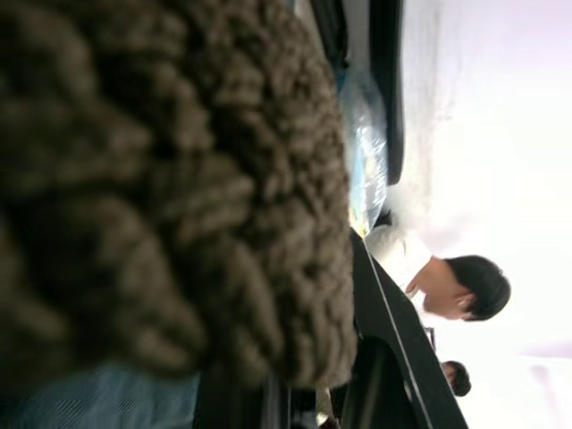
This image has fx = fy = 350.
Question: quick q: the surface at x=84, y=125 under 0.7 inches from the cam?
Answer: no

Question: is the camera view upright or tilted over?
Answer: It's tilted over, so the scene looks turned on its side.

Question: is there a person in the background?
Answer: Yes, there's a person on the right side of the photo.

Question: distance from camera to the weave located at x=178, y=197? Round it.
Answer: Looks like 2 inches.

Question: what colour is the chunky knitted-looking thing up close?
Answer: It's brown.

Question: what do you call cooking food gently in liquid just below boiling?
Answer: Simmering

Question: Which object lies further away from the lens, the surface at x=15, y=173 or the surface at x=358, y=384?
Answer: The surface at x=358, y=384, I'd say.

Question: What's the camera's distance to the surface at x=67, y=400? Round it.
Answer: Its depth is about 6 inches.

